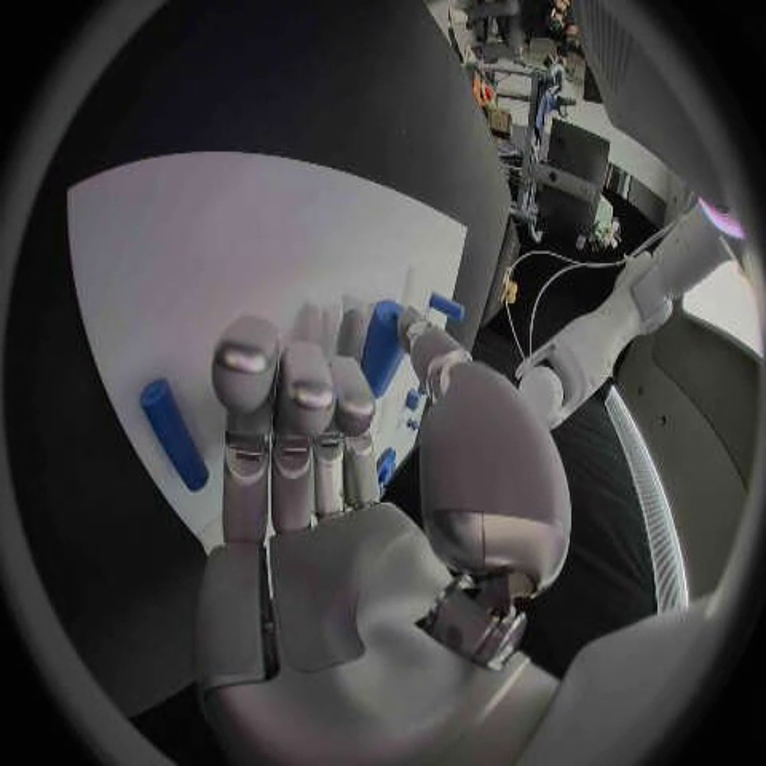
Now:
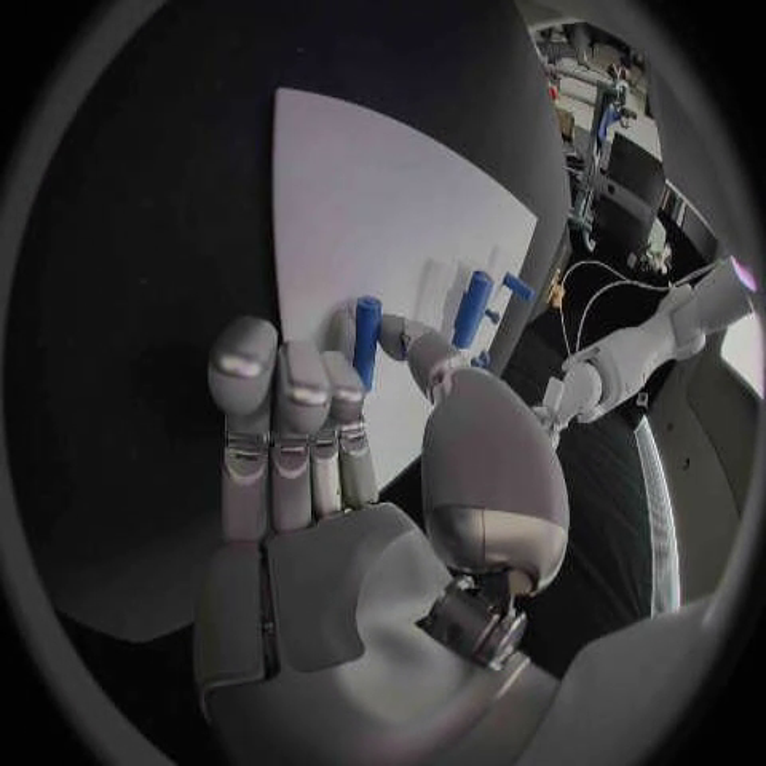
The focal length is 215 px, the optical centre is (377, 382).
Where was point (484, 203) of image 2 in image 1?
[374, 223]
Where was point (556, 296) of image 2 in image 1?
[508, 293]
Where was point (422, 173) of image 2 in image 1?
[246, 220]
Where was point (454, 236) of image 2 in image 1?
[329, 280]
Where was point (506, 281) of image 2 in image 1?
[433, 303]
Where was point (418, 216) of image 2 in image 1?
[257, 277]
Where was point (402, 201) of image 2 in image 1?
[223, 270]
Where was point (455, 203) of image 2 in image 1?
[320, 238]
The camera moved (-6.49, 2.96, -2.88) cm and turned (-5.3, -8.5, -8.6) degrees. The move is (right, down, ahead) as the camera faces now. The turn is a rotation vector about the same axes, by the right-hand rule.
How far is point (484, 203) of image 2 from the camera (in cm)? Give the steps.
In image 1: (374, 223)
Lens distortion: too large to triangulate
Depth by eye ≈ 15.6 cm
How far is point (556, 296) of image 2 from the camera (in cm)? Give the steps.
In image 1: (508, 293)
Lens distortion: too large to triangulate
Depth by eye ≈ 152.6 cm
